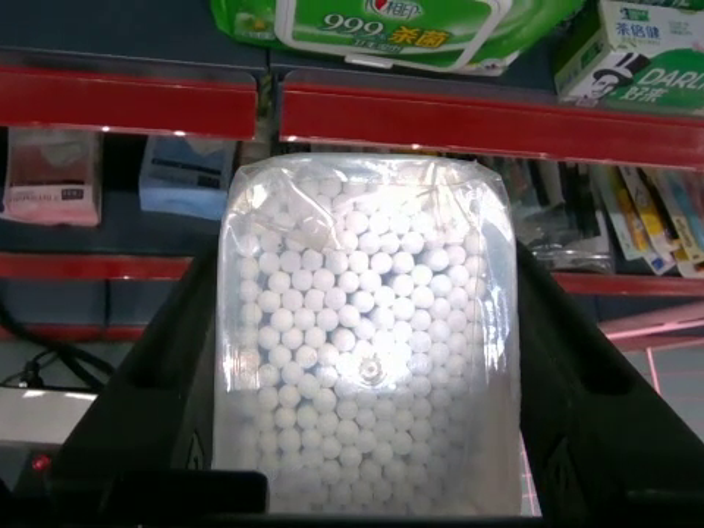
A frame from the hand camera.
camera to the spot at (x=559, y=154) distance pls
Use a full sentence. In camera coordinates, the spot at (x=559, y=154) has a depth of 35.4 cm.
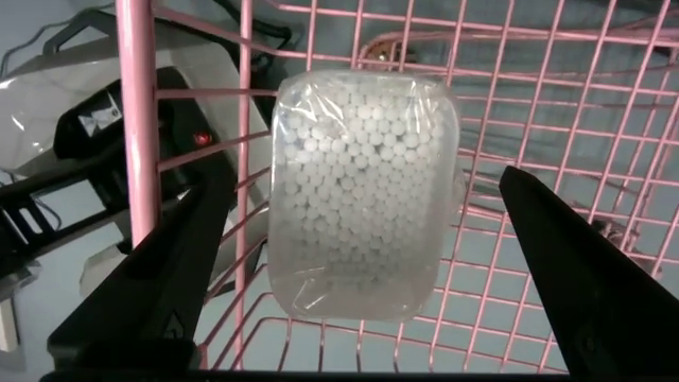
camera to the spot at (x=112, y=117) distance pls
Use a full sentence. In camera coordinates, the spot at (x=112, y=117) has a depth of 66.8 cm.
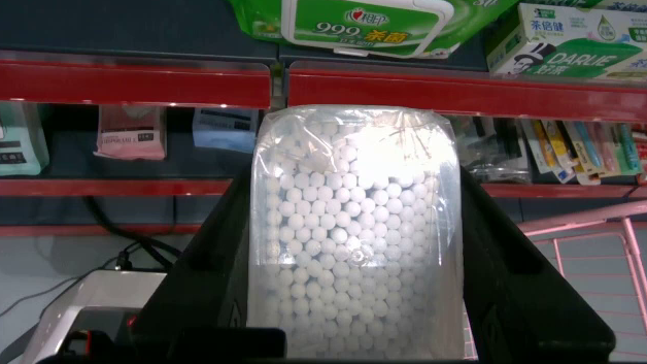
camera to the spot at (x=491, y=186) distance pls
Use a full sentence. In camera coordinates, the spot at (x=491, y=186) has a depth of 73.8 cm.
